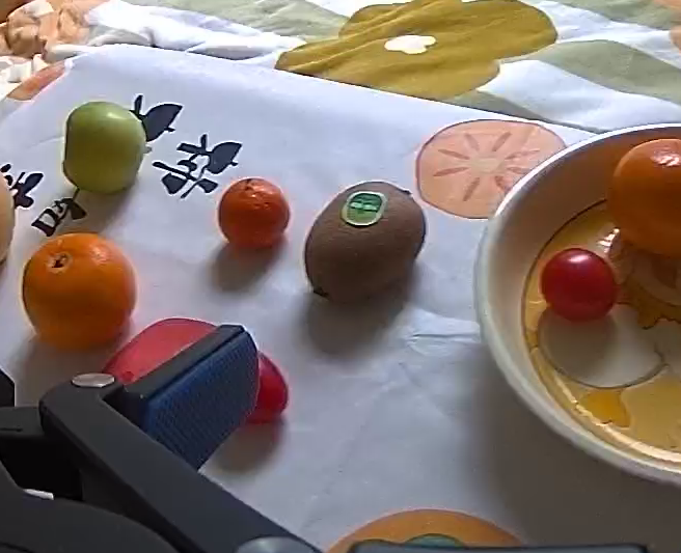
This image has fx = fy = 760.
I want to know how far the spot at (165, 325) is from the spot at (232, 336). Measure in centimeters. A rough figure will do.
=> 26 cm
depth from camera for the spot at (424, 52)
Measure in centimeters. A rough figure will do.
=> 80 cm
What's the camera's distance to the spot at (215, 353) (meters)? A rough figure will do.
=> 0.12 m
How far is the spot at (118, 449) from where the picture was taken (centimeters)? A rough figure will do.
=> 8 cm
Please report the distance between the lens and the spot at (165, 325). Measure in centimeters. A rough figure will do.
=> 38 cm
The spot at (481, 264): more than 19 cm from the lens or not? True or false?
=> True
